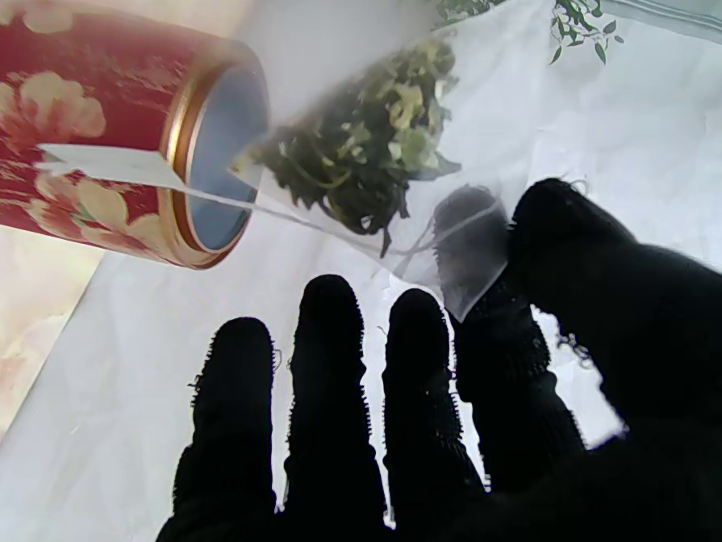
Is the distance from the camera to the box at pixel (46, 123) smaller than the distance from the camera to the spot at pixel (1, 362)?
A: Yes B: No
A
Is the distance from the camera to the spot at pixel (574, 381) smaller than the distance from the camera to the spot at pixel (707, 164)?
A: No B: Yes
B
Is the distance from the camera to the spot at pixel (80, 267) smaller than the distance from the camera to the spot at pixel (57, 224)?
A: No B: Yes
A
Is the distance from the camera to the spot at pixel (46, 93) smaller than the distance from the camera to the spot at pixel (248, 112)?
A: Yes B: No
A
Compute the norm of the vector from the spot at pixel (1, 362) to the box at pixel (46, 123).
A: 26.1cm B: 60.9cm C: 39.9cm
A
How far is the spot at pixel (80, 267) from the spot at pixel (707, 164)?
A: 38.7cm B: 68.6cm
B
